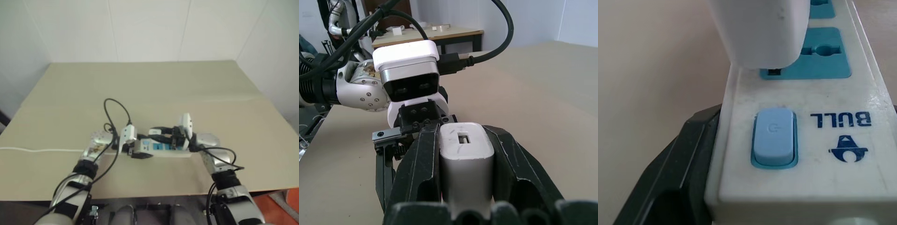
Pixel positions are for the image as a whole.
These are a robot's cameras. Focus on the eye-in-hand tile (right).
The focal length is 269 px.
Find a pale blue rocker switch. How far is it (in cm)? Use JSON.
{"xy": [774, 135], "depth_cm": 7.4}
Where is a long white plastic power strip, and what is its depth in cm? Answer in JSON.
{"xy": [831, 132], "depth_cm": 7.7}
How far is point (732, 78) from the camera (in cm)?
9.5
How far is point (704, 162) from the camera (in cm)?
7.0
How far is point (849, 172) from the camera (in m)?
0.069
